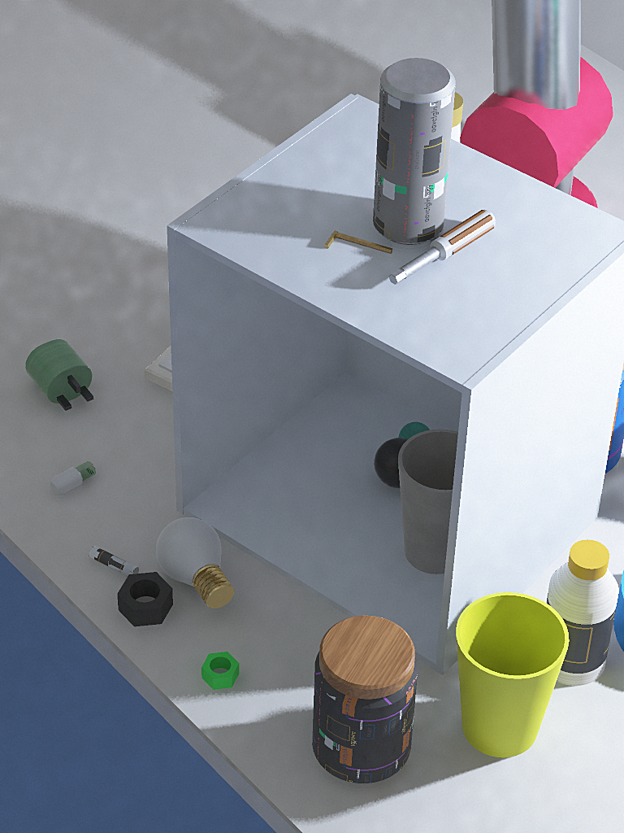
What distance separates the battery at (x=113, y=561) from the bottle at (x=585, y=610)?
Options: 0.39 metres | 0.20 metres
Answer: 0.39 metres
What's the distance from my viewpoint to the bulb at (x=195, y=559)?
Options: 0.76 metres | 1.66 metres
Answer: 1.66 metres
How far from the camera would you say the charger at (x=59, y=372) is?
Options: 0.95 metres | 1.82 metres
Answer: 1.82 metres
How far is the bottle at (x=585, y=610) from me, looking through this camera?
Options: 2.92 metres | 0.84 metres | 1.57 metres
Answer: 1.57 metres
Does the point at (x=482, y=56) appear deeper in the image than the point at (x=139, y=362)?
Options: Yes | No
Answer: Yes
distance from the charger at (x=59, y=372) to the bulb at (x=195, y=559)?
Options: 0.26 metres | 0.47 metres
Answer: 0.26 metres
